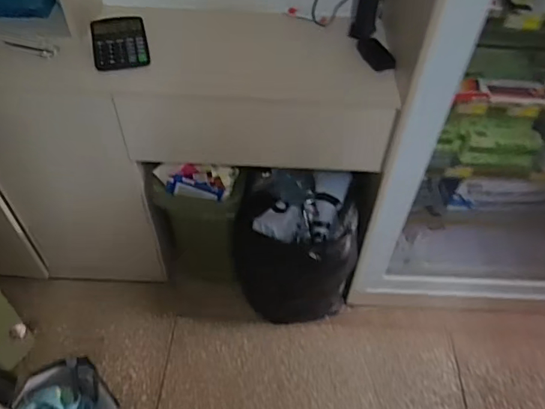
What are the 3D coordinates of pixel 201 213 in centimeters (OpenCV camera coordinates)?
(-19.8, 2.6, 129.7)

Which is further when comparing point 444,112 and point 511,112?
point 511,112

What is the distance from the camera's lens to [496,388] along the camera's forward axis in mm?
1442

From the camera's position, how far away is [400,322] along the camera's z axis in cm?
158.3

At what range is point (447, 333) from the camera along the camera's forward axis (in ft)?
5.14

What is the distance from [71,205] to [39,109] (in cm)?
32.7

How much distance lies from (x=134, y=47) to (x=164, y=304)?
2.885 feet

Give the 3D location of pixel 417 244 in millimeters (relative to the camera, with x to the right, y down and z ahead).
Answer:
(489, 134, 1556)

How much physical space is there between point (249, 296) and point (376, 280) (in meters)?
0.43

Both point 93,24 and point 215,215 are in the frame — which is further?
point 215,215

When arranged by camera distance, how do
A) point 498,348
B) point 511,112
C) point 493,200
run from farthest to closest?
1. point 498,348
2. point 493,200
3. point 511,112

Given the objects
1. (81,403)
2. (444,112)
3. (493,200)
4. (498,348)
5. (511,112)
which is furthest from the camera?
(498,348)

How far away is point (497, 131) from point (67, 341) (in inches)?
55.18

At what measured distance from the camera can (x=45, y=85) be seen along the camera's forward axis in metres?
1.39

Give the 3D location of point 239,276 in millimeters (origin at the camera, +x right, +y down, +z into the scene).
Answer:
(-111, 242, 1555)

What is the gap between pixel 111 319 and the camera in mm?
1548

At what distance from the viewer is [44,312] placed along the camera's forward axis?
154.3cm

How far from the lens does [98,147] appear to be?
1.50 meters

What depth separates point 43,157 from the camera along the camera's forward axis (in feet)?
4.89

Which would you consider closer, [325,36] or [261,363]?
[325,36]

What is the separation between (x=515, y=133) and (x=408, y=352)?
2.507ft

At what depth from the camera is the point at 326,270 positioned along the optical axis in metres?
1.24

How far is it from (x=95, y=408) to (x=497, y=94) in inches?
50.68
